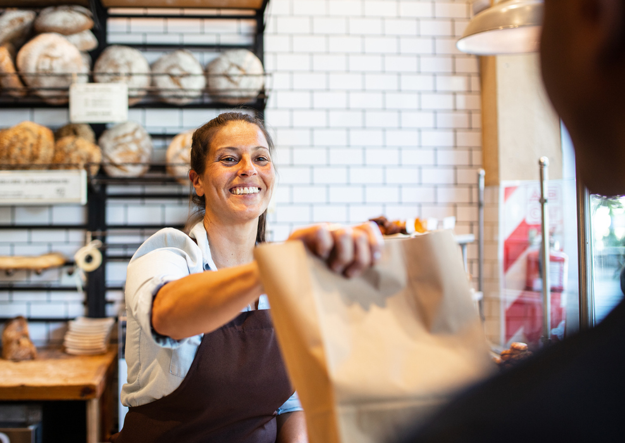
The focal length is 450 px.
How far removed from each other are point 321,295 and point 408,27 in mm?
3114

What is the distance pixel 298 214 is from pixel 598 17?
284cm

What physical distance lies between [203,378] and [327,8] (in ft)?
8.95

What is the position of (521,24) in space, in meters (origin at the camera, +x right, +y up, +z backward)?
(0.82, 0.77, -1.76)

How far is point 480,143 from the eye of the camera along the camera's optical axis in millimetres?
3256

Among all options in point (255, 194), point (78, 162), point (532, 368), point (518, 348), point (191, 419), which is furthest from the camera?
point (78, 162)

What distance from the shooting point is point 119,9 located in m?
2.97

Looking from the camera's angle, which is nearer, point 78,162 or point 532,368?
point 532,368

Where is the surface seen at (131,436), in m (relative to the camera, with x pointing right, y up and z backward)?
(-0.49, -0.58, -1.22)

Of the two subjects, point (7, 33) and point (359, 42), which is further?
point (359, 42)

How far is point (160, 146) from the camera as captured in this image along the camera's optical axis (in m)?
2.96

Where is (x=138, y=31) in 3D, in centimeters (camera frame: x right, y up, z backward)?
(-116, 126, -299)

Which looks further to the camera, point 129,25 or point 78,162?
point 129,25

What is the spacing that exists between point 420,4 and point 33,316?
11.0 feet

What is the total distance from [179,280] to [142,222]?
2.24 m

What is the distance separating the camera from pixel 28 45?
2.54 meters

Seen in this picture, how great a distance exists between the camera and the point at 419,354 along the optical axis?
0.51 m

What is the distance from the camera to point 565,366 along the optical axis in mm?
264

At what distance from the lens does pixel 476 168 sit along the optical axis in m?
3.25

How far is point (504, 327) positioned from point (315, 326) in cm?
280

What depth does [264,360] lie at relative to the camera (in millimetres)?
1283

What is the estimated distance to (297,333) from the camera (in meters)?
0.51

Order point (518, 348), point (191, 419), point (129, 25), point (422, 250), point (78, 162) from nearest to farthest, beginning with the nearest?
point (422, 250), point (191, 419), point (518, 348), point (78, 162), point (129, 25)
